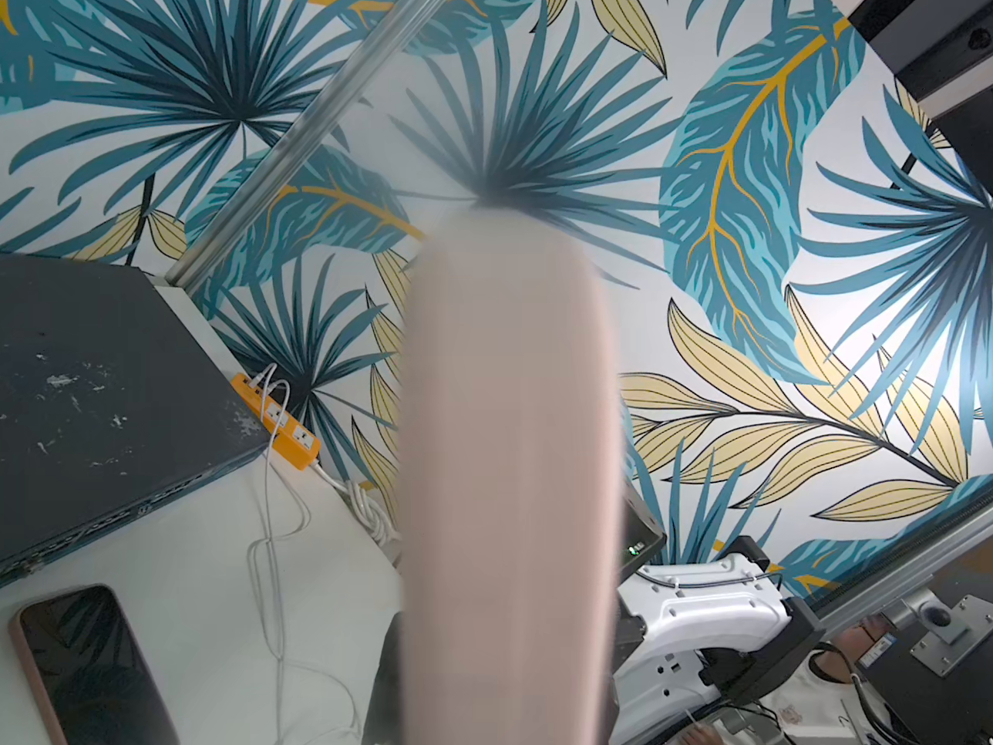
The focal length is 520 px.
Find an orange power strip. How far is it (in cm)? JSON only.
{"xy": [295, 442], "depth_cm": 76.8}
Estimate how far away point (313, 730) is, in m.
0.521
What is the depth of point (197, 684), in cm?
45.9
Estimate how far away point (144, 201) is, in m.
0.700
